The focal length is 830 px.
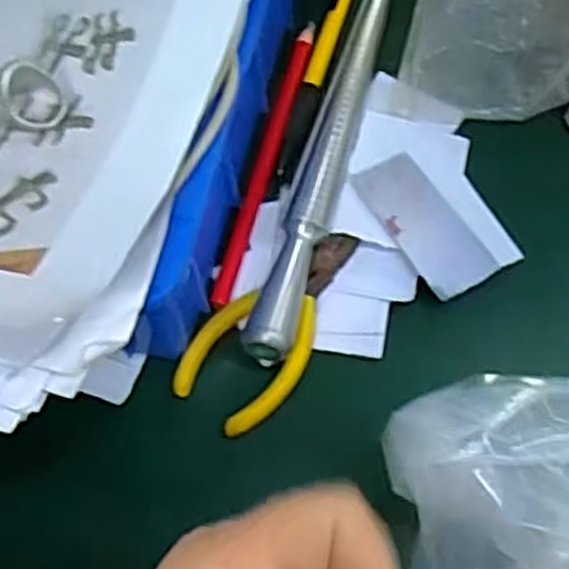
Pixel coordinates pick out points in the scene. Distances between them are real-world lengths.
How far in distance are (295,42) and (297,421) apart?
20.0 centimetres

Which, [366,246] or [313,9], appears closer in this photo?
[366,246]

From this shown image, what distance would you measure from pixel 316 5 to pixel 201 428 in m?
0.231

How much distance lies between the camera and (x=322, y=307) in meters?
0.369

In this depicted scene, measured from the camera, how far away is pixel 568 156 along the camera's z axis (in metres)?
0.405

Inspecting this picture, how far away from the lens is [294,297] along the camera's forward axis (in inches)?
13.98

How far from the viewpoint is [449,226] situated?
1.252 feet

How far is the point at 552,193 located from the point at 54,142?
23.2cm

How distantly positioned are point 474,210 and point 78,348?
204mm

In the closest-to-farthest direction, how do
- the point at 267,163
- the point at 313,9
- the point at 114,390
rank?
the point at 114,390 → the point at 267,163 → the point at 313,9

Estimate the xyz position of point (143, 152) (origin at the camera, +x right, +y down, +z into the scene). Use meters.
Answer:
(-0.048, -0.045, 0.289)

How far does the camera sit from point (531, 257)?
382 millimetres

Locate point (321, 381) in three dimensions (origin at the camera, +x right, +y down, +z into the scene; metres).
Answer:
(0.016, 0.042, 0.358)

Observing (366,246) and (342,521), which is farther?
(366,246)

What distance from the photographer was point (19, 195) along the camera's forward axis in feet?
0.916

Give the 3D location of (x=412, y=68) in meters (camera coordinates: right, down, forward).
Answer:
(0.065, -0.108, 0.421)

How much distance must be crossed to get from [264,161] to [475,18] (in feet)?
0.433

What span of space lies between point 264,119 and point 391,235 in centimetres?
9.0

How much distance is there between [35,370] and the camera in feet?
0.875

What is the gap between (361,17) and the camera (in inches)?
17.09

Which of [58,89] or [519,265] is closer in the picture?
[58,89]

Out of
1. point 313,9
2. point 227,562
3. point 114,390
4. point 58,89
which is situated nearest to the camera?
point 227,562

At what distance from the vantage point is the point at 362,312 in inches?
14.53
